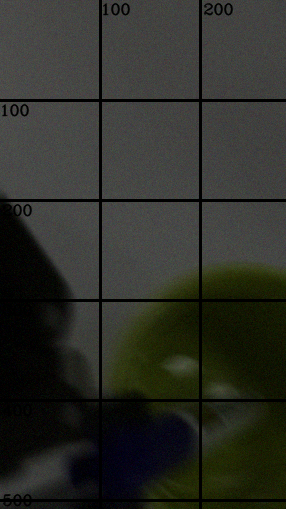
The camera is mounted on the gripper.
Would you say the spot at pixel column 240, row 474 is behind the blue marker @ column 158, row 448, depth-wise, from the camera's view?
Yep.
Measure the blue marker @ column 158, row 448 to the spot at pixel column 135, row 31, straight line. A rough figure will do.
23 cm.
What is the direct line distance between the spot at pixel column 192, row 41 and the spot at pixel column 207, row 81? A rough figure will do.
2 cm.
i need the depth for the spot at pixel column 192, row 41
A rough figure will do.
34 cm.
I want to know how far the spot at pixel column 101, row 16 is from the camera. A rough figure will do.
34 cm.
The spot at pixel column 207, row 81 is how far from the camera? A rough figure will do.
34 cm.
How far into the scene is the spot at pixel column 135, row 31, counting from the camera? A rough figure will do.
34 cm.
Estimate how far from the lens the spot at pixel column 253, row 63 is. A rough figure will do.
34 cm.
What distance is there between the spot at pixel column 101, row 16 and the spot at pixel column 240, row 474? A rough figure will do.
22 cm.
